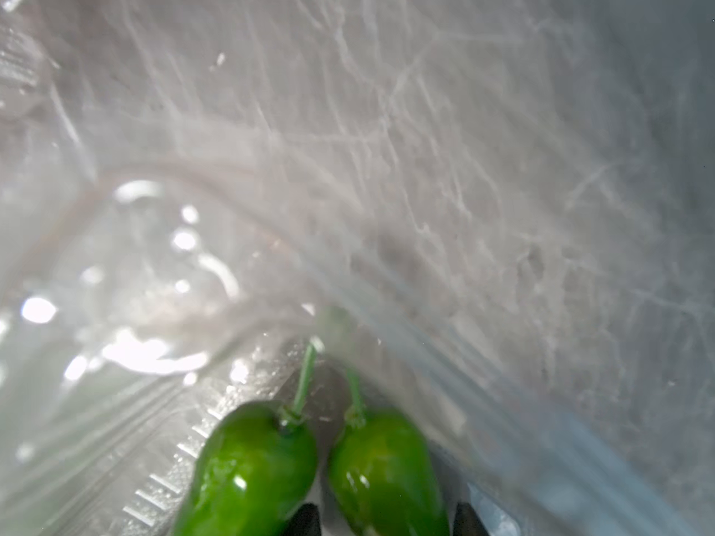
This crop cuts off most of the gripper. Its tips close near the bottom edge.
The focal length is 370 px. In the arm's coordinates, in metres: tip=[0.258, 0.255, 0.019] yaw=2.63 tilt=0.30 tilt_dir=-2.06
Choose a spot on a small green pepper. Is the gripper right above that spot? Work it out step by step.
Small green pepper: pixel (382, 477)
Spot straight below the gripper: (387, 525)
Error right in the image ≈ -0.001 m
Error up in the image ≈ 0.020 m
Image right, in the arm's axes = (cos(yaw), sin(yaw)) = (cos(2.63), sin(2.63)) = (-0.872, 0.490)
Image up, in the arm's axes = (-sin(yaw), cos(yaw)) = (-0.490, -0.872)
Move = error right * image right + error up * image up = -0.001 * (-0.872, 0.490) + 0.020 * (-0.490, -0.872) = (-0.009, -0.018) m
Target = tip + move = (0.258, 0.255) + (-0.009, -0.018) = (0.249, 0.237) m
Distance to move = sqrt((-0.009)^2 + (-0.018)^2) = 0.02012 m
Lined up (within 0.02 m)? 0.02012 >= 0.02, so no
